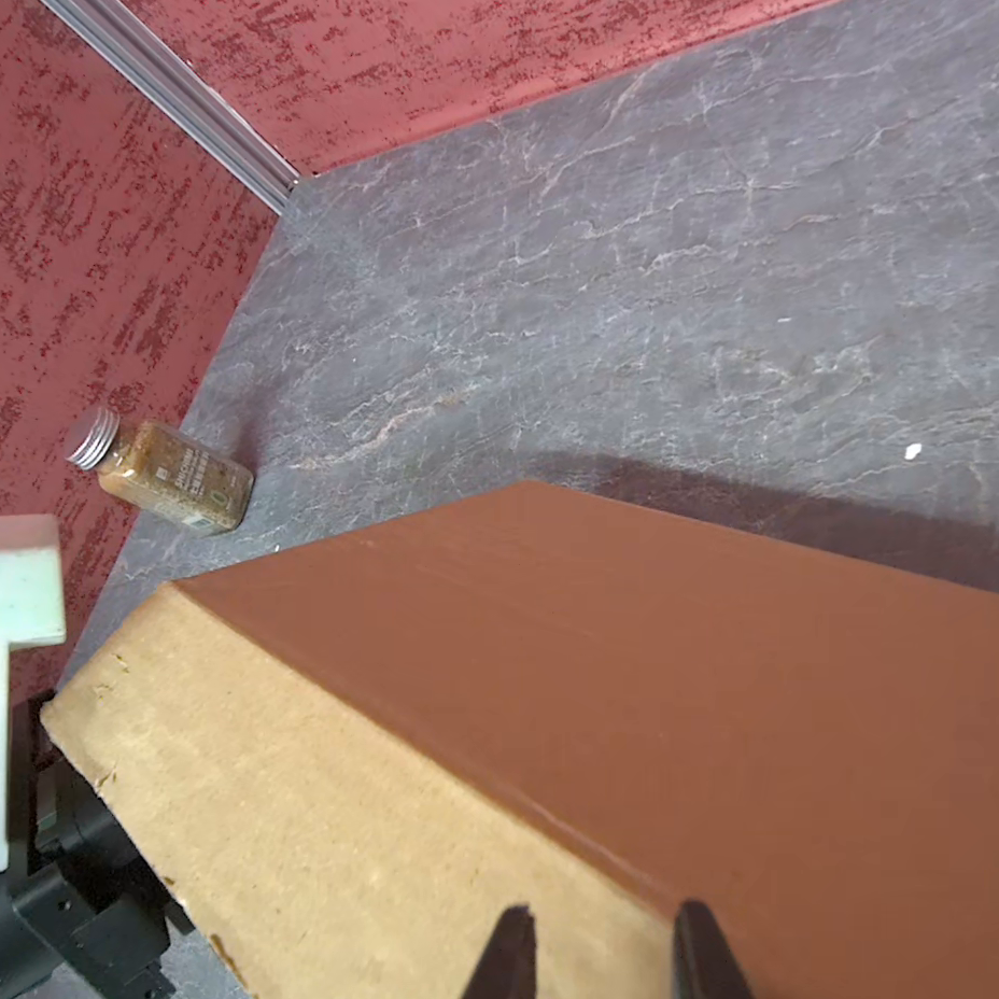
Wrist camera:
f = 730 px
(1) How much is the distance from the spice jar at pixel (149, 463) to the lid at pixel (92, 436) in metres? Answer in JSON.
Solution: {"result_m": 0.037}
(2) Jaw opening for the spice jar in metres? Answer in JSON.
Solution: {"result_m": 0.059}
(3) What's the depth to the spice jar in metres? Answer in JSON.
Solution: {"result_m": 0.511}
